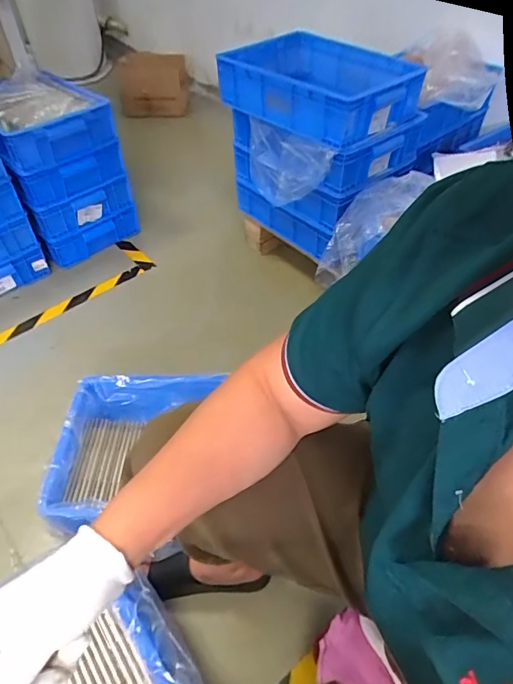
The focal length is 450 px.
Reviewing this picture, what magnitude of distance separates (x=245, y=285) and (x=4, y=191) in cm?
70.0

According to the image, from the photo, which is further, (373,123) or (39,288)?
(39,288)

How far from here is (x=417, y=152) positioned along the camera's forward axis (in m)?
1.168

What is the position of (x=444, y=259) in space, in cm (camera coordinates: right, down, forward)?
(10.5, -4.6, 25.2)

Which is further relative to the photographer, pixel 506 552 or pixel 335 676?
pixel 335 676

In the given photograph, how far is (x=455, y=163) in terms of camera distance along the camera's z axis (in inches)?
40.20

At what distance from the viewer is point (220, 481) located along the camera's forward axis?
1.288ft

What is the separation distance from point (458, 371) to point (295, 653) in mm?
707

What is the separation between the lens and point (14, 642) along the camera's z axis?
0.288m

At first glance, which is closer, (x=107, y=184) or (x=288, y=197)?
(x=288, y=197)

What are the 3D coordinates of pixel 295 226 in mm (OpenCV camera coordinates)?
(102, -305, 1186)

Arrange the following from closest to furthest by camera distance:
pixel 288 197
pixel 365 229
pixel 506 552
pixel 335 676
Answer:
pixel 506 552 → pixel 335 676 → pixel 365 229 → pixel 288 197

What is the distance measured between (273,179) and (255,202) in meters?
0.109

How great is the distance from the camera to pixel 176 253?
1.471 m

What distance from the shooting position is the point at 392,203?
945mm

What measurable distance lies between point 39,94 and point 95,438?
0.944 m

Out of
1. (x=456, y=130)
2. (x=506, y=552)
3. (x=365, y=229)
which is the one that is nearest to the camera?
(x=506, y=552)

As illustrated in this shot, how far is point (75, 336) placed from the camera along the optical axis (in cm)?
124.7

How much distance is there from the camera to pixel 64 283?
4.598 feet

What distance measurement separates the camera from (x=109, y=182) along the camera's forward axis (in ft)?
4.356

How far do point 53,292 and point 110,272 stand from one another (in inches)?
7.70

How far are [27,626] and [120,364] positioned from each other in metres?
1.066

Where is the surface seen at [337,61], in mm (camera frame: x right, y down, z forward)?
(192, -668, 1072)
